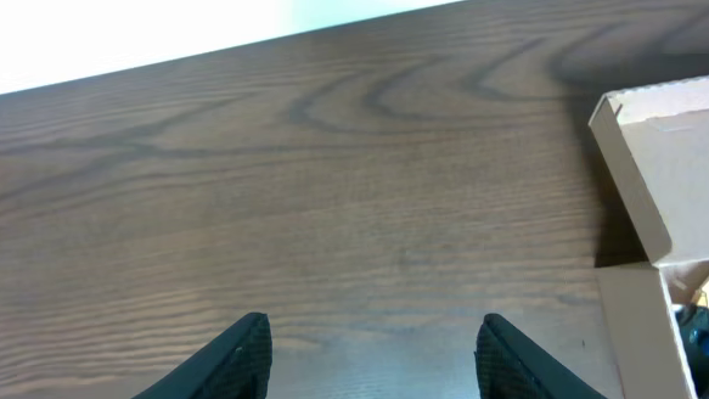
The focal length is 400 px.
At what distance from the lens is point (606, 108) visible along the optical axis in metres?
0.332

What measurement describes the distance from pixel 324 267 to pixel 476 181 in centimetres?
18.4

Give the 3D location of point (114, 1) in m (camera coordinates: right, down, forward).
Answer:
(-0.230, -0.190, 0.384)

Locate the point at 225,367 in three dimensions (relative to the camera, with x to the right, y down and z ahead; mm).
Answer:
(-23, 30, 70)

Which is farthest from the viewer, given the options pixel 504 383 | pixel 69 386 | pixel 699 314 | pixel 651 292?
pixel 69 386

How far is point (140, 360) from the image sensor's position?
1.399 feet

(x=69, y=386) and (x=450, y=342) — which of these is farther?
(x=69, y=386)

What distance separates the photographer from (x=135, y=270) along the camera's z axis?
0.444m

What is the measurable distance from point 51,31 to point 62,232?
21.8cm

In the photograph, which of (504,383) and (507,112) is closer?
(504,383)

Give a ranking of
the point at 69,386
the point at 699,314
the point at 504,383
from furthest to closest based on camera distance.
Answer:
the point at 69,386 > the point at 699,314 > the point at 504,383

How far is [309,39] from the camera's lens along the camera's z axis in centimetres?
46.5

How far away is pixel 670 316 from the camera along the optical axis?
281 millimetres

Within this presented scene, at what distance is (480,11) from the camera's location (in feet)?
1.456

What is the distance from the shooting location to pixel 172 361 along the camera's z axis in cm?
42.2

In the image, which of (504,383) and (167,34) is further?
(167,34)

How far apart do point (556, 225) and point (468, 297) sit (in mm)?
116

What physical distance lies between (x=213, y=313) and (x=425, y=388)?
9.12 inches

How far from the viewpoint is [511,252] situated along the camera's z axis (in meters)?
0.397

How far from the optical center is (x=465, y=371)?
0.385m

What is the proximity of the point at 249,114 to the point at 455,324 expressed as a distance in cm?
32.0

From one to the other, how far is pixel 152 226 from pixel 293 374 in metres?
0.225

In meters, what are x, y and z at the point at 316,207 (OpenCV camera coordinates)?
(-0.040, 0.008, 0.431)
